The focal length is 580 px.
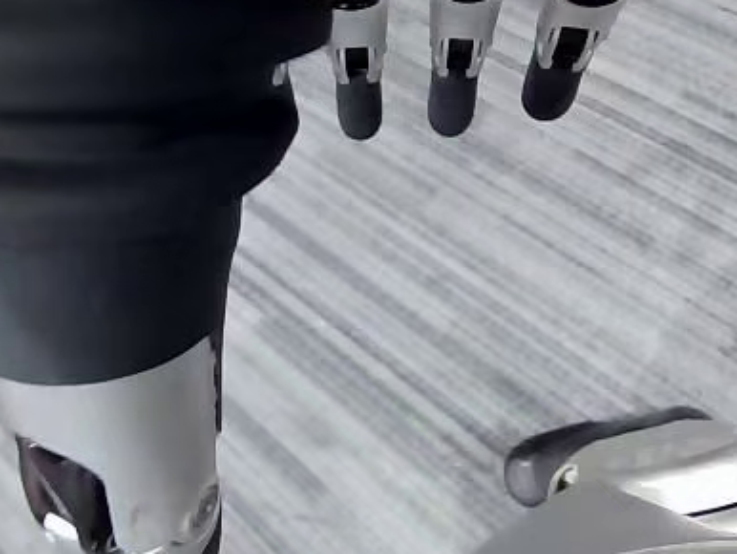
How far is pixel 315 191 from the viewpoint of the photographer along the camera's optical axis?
702mm

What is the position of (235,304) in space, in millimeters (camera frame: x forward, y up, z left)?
(697, -33, 160)

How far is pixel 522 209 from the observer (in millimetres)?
632

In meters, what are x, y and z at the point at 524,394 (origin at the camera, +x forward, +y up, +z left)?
(0.595, -0.120, -0.160)

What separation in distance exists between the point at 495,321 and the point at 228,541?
0.38 m

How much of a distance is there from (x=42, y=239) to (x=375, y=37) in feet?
0.41

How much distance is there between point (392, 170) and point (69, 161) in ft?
2.13

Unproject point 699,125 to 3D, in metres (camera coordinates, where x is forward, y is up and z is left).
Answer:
(0.608, 0.162, -0.353)

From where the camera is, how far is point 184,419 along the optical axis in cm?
6.7

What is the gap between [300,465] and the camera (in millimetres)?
641

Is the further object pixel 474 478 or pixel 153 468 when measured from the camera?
pixel 474 478

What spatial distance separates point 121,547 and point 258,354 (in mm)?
618

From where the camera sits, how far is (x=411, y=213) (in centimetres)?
66.4

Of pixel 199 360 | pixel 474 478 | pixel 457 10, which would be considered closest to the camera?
pixel 199 360

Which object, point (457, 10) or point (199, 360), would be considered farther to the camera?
point (457, 10)

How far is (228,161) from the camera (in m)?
0.05

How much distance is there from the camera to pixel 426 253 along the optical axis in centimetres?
64.9

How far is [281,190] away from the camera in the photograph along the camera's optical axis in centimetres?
71.4

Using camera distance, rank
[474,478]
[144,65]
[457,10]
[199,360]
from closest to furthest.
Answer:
[144,65] → [199,360] → [457,10] → [474,478]

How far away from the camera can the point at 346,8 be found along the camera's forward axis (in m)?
0.13

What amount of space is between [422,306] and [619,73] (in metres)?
0.34

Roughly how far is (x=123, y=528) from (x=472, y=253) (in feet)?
1.93

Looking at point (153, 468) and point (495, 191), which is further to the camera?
point (495, 191)
